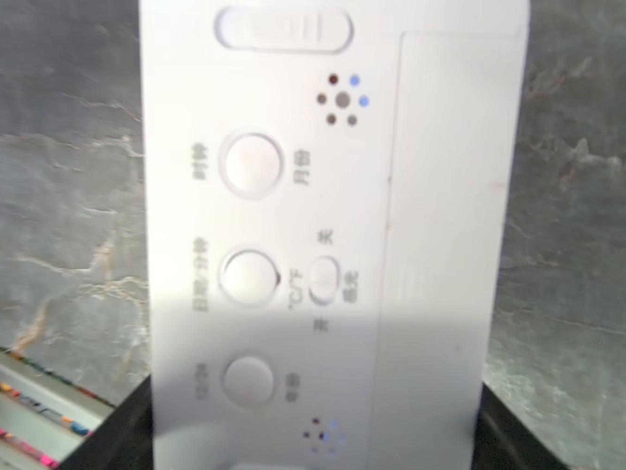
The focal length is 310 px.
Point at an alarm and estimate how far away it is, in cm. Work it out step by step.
Position in the image: (315, 216)
Edge pixels: (146, 205), (506, 205)
Apparent size = 506 - 146 = 360 px
Actual size ~ 7.5 cm
Distance = focal length * actual size / apparent size = 310 * 7.5 / 360 = 6.5 cm
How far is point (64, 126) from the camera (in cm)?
19.0
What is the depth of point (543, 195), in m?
0.137
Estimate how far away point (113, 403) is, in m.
0.190
